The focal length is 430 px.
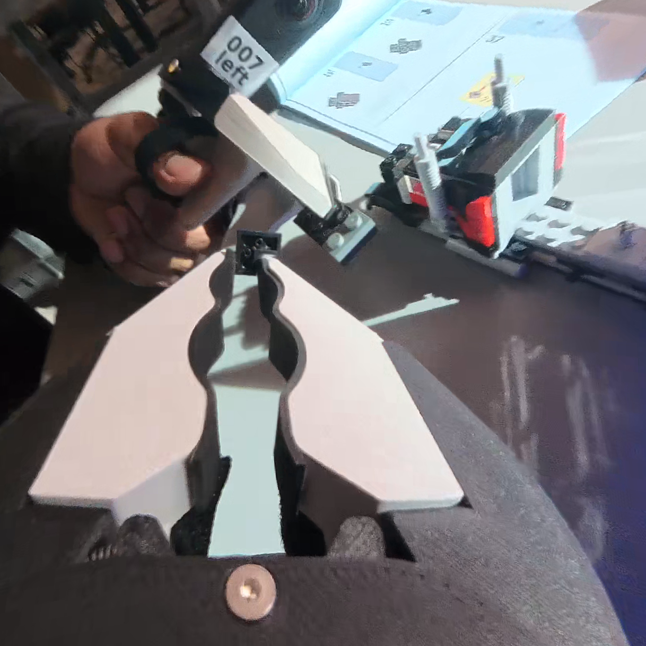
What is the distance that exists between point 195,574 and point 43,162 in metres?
0.318

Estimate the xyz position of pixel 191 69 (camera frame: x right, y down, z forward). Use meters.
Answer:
(-0.056, -0.108, 0.168)

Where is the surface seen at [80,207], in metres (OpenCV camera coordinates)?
(-0.146, -0.070, 0.231)

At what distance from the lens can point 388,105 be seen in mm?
276

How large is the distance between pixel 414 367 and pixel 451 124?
12.9 cm

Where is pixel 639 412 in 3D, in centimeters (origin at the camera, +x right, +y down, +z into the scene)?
(9.5, 2.7, 15.4)

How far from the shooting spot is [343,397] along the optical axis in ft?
0.278

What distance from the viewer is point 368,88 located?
29.3 centimetres

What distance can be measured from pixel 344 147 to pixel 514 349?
0.168 m

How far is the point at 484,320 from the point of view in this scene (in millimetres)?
186

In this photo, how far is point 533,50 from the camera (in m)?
0.253

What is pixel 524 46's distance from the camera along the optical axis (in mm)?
257

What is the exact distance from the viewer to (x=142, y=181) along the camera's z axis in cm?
20.7

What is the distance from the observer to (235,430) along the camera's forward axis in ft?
0.651

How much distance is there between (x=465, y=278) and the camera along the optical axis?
0.647ft
